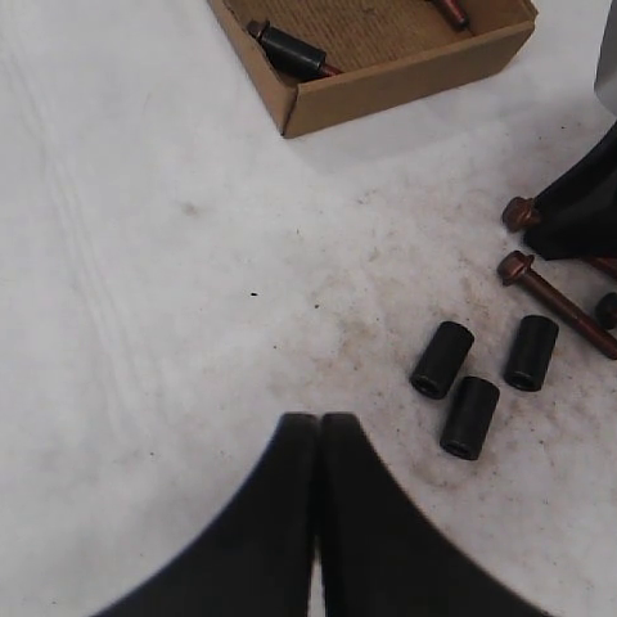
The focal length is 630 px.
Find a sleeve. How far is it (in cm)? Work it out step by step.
Pixel: (532, 352)
Endpoints: (519, 389), (542, 316)
Size in pixels = sqrt((542 - 519)^2 + (389 - 316)^2) = 77 px
True size: about 3.7 cm
Depth = focal length * true size / size in pixels = 630 * 3.7 / 77 = 30.3 cm
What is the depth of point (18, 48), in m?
0.33
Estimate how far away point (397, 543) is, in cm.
7.4
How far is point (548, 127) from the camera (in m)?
0.38
